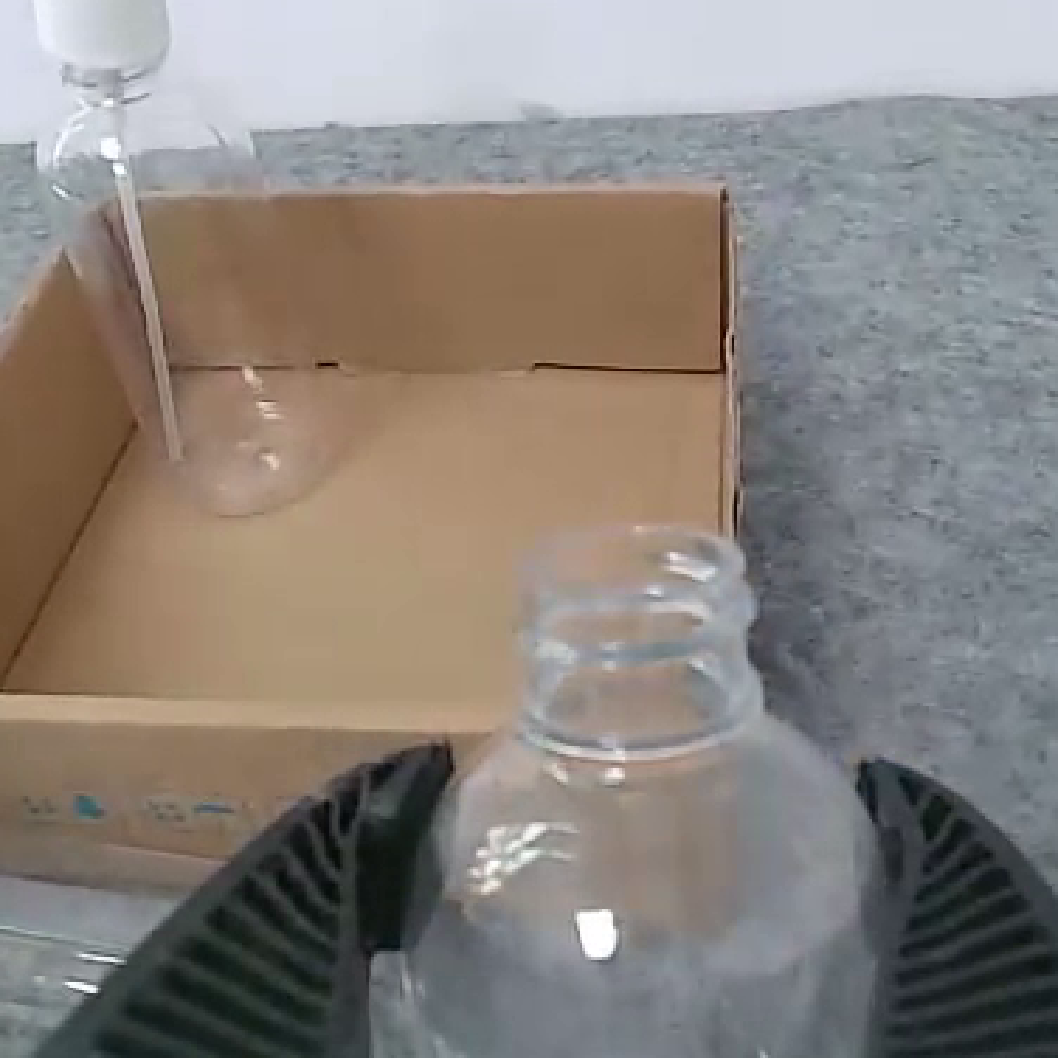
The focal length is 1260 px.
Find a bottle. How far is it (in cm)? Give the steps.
Location: (156, 187)
Edges: (56, 213), (252, 145)
Size in the image = √((252 - 56)² + (213 - 145)²) = 207 px
Physical size ≈ 4.1 cm
Depth = focal length × physical size / size in the image = 1260 × 4.1 / 207 = 25.0 cm
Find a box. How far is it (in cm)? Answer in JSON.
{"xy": [35, 645], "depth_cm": 27.9}
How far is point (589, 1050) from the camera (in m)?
0.116
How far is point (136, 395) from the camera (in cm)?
29.1
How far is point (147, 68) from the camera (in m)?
0.239
